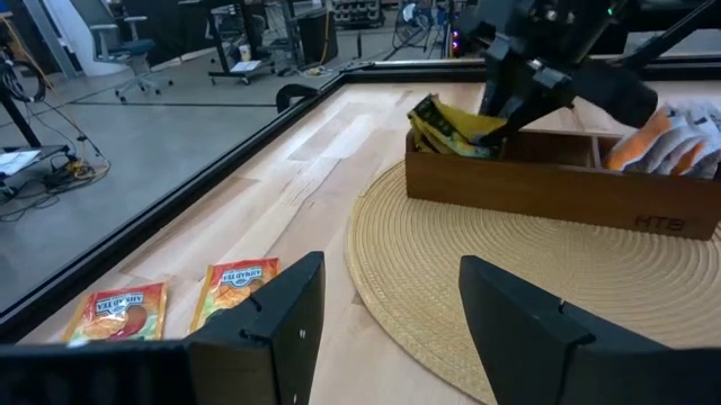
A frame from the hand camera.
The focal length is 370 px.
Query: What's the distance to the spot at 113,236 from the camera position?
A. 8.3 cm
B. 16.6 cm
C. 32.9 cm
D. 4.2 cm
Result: C
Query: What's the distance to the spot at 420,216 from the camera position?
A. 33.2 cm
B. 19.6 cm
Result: A
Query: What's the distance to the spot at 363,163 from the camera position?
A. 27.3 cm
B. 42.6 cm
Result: B
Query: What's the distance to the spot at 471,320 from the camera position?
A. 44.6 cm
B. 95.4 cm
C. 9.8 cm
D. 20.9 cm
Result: C
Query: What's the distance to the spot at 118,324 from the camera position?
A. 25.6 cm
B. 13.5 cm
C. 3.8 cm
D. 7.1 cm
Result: A
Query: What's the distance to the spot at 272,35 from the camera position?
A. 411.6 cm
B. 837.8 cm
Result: A
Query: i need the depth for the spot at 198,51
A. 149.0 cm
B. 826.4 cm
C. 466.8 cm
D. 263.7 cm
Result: C
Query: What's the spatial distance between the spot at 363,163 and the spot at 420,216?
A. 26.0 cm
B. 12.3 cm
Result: B
